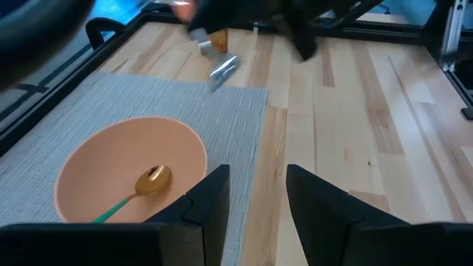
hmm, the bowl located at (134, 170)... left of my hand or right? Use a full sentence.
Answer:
The bowl located at (134, 170) is positioned to the gripper's left.
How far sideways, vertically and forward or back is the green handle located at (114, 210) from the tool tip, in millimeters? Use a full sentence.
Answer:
In the end effector's own frame, reaching the green handle located at (114, 210) takes a move of 130 mm to the left, 90 mm down and 93 mm forward.
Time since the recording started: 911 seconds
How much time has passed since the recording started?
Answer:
911 seconds have passed since the recording started.
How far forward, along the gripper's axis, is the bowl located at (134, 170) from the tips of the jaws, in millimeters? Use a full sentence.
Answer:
The forward offset of the bowl located at (134, 170) from the gripper's fingertips along the tool axis is 163 mm.
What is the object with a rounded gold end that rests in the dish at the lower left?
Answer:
A spoon.
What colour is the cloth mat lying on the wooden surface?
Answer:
The mat is a light blue-grey.
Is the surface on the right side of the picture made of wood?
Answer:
Yes, it is wooden.
